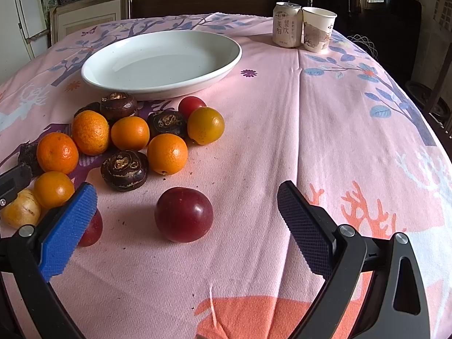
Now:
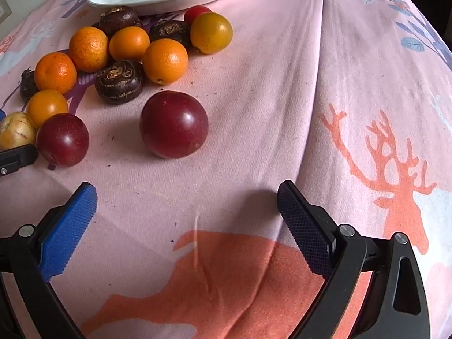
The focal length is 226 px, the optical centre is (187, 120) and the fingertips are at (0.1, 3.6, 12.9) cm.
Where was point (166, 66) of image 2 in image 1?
[171, 161]
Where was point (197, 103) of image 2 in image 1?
[205, 198]
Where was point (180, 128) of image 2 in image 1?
[192, 218]
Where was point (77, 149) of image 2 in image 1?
[92, 233]
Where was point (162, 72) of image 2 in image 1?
[167, 166]
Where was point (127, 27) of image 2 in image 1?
[129, 117]
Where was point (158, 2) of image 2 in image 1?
[154, 91]
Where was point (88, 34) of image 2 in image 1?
[92, 120]
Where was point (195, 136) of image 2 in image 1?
[204, 224]
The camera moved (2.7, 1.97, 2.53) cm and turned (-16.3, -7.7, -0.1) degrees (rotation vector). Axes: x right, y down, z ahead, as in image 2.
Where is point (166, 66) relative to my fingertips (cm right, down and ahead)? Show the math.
In image 1: (171, 161)
Lens distortion: small
Corrected for the turn = (171, 161) rotated by (16.3, 7.7, 0.1) degrees = (202, 96)
Disparity in x = 202 − 166 = 36 px
Pixels from centre = 202 − 187 = 15 px
Depth = (focal length × move right − pixels from centre × move ahead) / disparity = (226 × 2.7 − 15 × 2.53) / 36 = (610.2 − 37.95) / 36 = 572.25 / 36 = 15.9 cm
Right of the camera = (x − centre x) × depth / focal length = (166 − 187) × 15.9 / 226 = -1.5 cm
Down from the camera = (y − centre y) × depth / focal length = (66 − 120) × 15.9 / 226 = -3.8 cm
Offset = (right, down, depth) − fingertips = (-1.5, -3.8, 15.9) − (0.1, 3.6, 12.9) = (-1.6, -7.4, 3.0) cm
Is that point where the fingertips would close? no
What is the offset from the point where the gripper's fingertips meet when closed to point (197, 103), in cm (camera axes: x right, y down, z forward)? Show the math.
In image 1: (205, 198)
Lens distortion: small
Corrected for the turn = (205, 198) rotated by (16.3, 7.7, 0.1) degrees = (234, 132)
Disparity in x = 234 − 197 = 37 px
Pixels from centre = 234 − 187 = 47 px
Depth = (focal length × move right − pixels from centre × move ahead) / disparity = (226 × 2.7 − 47 × 2.53) / 37 = (610.2 − 118.91) / 37 = 491.29 / 37 = 13.3 cm
Right of the camera = (x − centre x) × depth / focal length = (197 − 187) × 13.3 / 226 = 0.6 cm
Down from the camera = (y − centre y) × depth / focal length = (103 − 120) × 13.3 / 226 = -1.0 cm
Offset = (right, down, depth) − fingertips = (0.6, -1.0, 13.3) − (0.1, 3.6, 12.9) = (0.5, -4.6, 0.4) cm
Is that point where the fingertips would close? no
